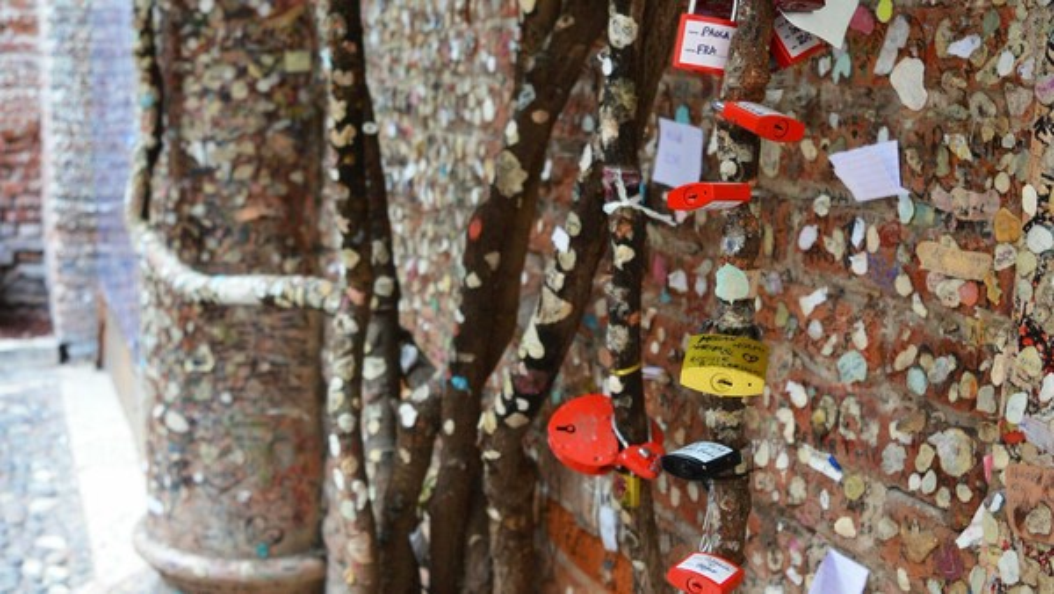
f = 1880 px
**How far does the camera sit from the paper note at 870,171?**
93.4 centimetres

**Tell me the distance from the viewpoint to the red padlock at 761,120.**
89.7 centimetres

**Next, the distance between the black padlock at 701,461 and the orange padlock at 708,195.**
13.0 centimetres

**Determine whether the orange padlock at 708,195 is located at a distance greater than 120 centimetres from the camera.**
No

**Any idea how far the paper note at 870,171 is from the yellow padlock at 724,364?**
12.0 centimetres

